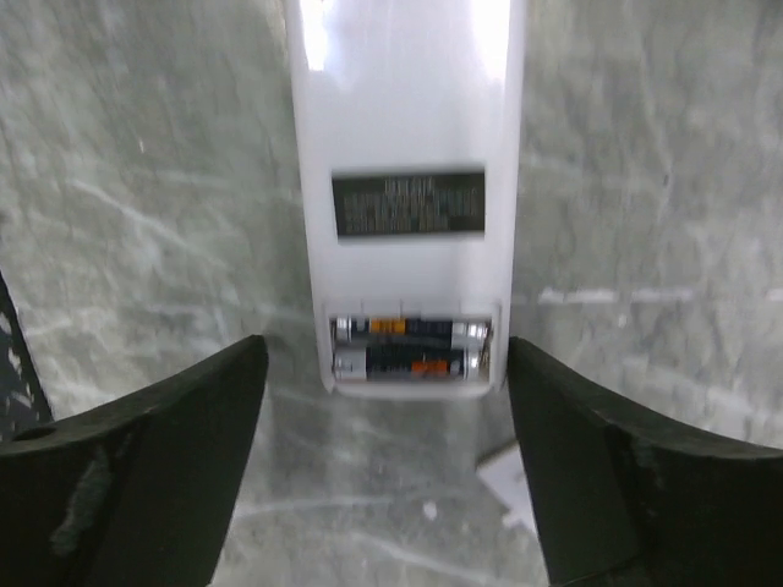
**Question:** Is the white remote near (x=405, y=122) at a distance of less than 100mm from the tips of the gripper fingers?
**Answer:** yes

